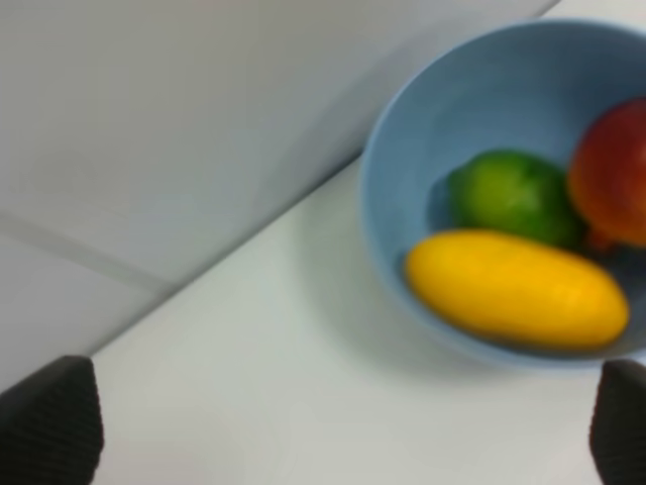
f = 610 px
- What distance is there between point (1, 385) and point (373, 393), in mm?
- About 261 mm
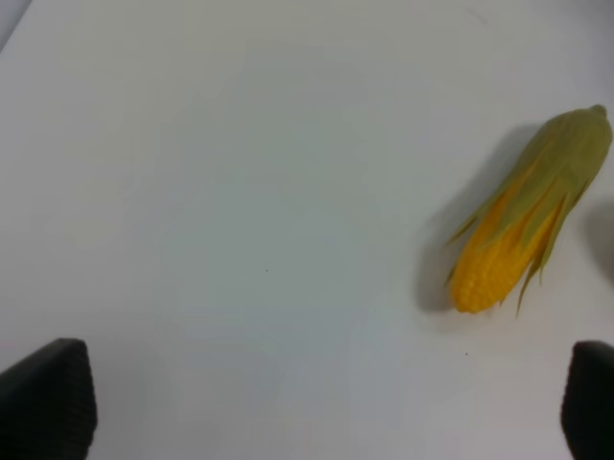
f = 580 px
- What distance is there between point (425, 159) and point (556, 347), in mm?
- About 165 mm
